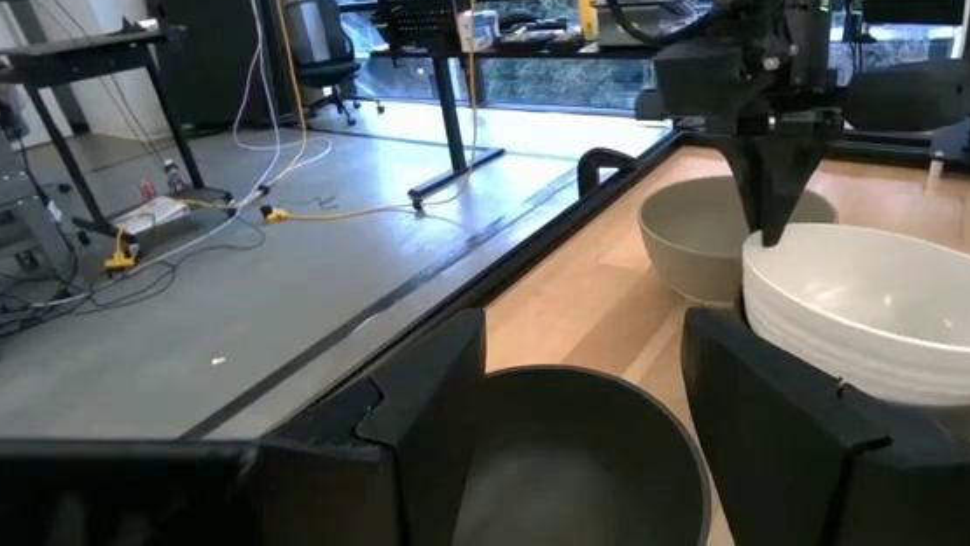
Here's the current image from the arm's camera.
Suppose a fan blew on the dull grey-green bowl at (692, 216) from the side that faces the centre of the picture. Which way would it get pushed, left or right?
Right
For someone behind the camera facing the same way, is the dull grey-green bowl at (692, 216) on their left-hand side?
No
